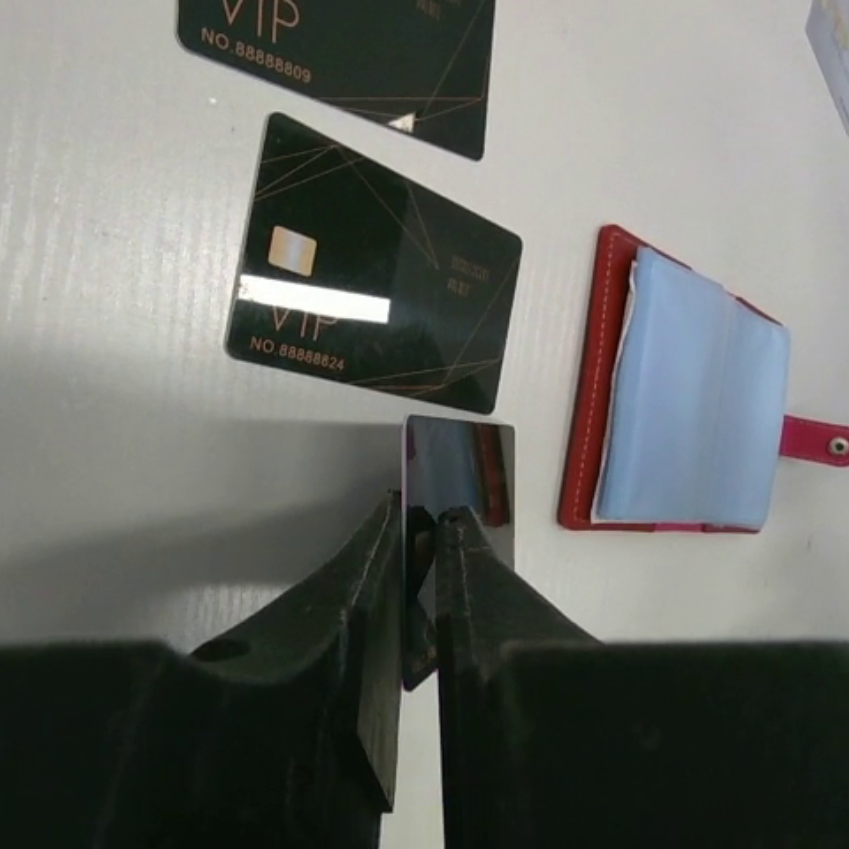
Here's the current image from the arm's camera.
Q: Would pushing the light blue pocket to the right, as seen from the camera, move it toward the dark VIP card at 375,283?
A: no
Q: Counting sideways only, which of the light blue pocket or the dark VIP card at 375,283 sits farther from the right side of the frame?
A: the dark VIP card
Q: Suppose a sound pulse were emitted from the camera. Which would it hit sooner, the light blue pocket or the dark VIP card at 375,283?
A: the dark VIP card
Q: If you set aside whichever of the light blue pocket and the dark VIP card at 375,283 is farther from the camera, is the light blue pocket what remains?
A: no
